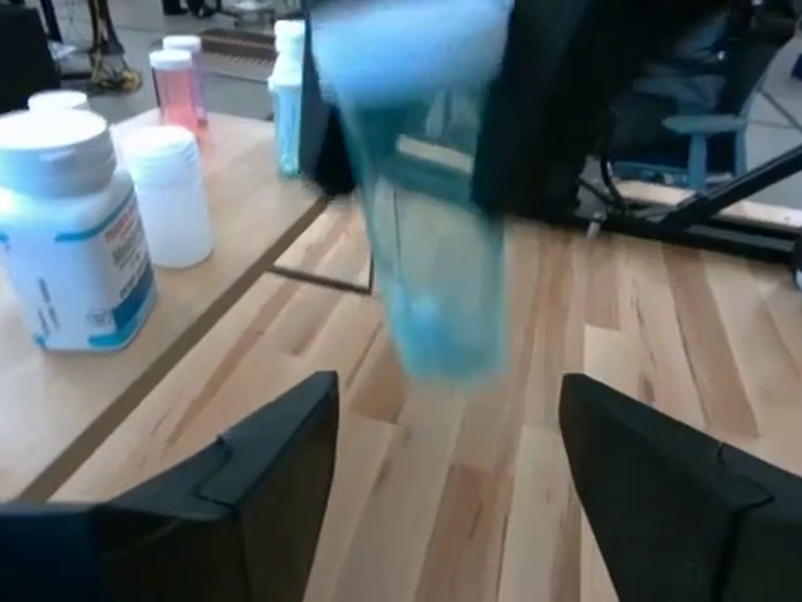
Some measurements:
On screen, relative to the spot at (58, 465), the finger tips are higher.
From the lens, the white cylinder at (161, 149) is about 239mm away.
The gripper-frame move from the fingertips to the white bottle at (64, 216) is 127mm to the left, 22mm up and 83mm forward.
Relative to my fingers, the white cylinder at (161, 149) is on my left.
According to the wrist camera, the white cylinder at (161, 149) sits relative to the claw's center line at 39mm up.
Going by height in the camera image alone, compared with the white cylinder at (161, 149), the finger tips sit lower.
